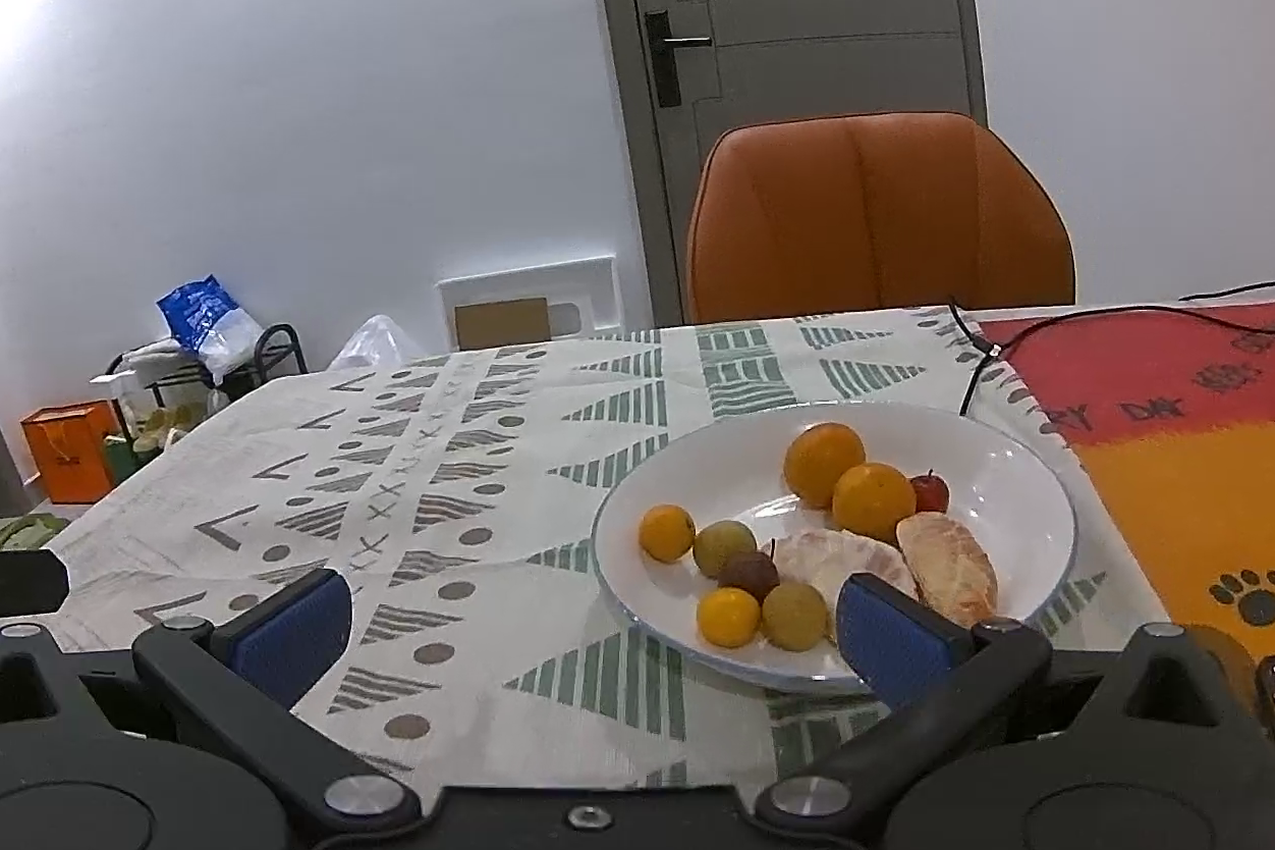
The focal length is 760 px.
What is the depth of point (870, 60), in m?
1.59
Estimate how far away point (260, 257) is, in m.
2.00
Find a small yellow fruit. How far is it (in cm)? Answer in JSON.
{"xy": [729, 616], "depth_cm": 27.8}
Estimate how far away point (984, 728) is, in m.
0.07
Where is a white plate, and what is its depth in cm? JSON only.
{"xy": [723, 469], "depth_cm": 38.1}
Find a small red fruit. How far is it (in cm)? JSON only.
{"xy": [933, 496], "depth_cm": 32.6}
